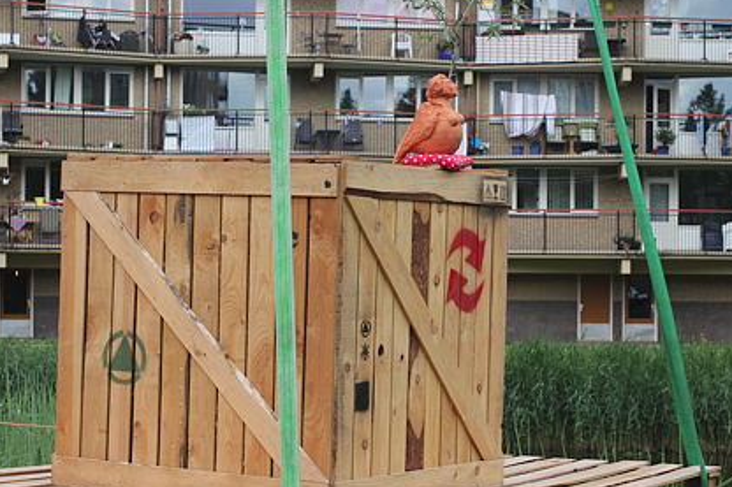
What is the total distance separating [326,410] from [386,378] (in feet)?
1.20

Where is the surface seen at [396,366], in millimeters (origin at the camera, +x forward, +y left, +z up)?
(5421, -105, -421)

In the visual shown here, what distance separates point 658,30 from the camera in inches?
1475

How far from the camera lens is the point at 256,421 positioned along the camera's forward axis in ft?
16.9

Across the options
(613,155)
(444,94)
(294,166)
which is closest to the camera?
(294,166)

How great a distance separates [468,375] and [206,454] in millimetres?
1129

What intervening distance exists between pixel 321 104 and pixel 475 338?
104 ft

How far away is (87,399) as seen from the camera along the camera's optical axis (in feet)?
18.4

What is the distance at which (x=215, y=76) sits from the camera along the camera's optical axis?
124 feet

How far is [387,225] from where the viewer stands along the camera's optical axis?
5363mm

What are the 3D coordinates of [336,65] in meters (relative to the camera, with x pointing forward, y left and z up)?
(36.94, 0.68, 4.14)

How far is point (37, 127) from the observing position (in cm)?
3641

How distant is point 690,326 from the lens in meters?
36.7

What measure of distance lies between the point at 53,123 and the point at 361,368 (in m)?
32.2

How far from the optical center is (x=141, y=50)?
121 ft

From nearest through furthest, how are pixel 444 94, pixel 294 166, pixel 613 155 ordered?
pixel 294 166, pixel 444 94, pixel 613 155

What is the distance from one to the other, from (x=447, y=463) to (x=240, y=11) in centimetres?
3265

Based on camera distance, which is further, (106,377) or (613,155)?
(613,155)

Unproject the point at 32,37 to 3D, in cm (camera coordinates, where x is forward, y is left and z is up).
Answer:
(3647, 765, 472)

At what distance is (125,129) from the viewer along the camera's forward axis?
121 ft

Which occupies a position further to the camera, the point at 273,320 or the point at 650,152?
the point at 650,152

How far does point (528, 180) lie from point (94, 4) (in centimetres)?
1104
